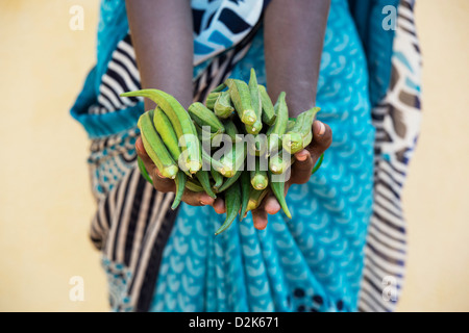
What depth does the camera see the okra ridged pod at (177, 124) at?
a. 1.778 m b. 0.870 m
b. 0.870 m

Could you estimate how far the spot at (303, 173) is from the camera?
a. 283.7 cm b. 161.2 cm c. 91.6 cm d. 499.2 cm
c. 91.6 cm

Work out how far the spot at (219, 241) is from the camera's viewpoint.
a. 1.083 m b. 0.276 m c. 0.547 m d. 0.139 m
a. 1.083 m

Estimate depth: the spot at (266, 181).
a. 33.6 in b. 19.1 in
a. 33.6 in

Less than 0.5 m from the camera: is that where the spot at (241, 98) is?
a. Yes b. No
b. No

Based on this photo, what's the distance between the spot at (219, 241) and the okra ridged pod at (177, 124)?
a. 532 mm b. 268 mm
b. 268 mm

